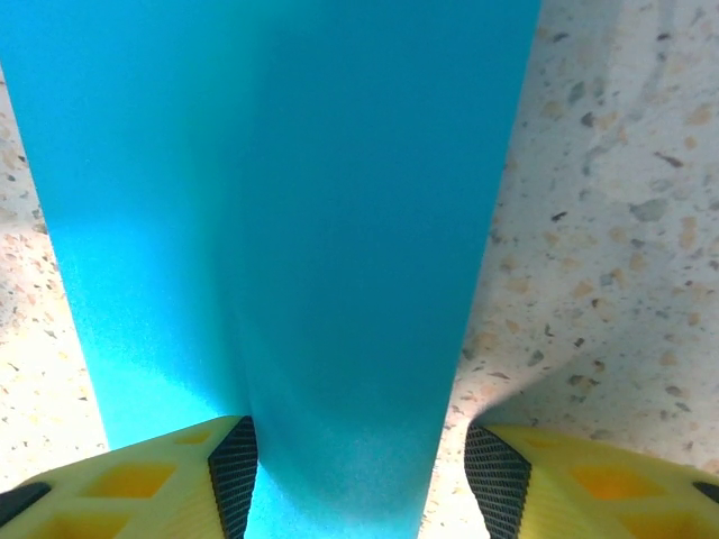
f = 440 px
### What's the length of the vector from the spot at pixel (x=126, y=394) to the spot at pixel (x=289, y=270), in centimetres? No need to be exact. Leave out the unit.
6

### Please compare the spot at pixel (x=504, y=395) and the spot at pixel (x=126, y=394) and say which is nearer to the camera.
spot at pixel (x=504, y=395)

### Depth to the spot at pixel (x=649, y=476), please. (in centimetres) No need to be exact. Leave out the unit.
6

